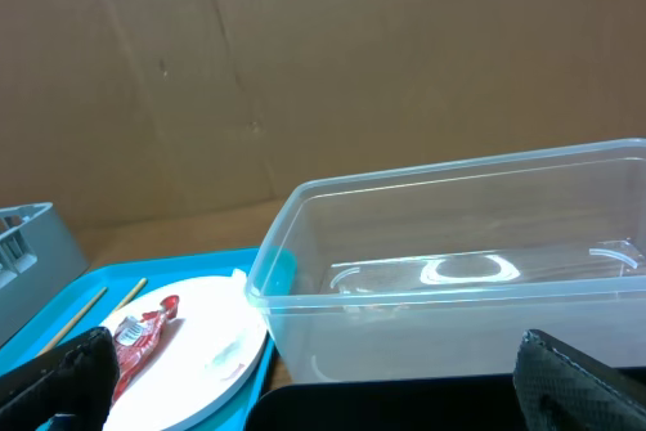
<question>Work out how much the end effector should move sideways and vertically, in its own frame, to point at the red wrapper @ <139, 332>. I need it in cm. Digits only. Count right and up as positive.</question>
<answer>-16.3, -20.3</answer>
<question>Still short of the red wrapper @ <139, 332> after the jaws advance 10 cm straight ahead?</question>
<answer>yes</answer>
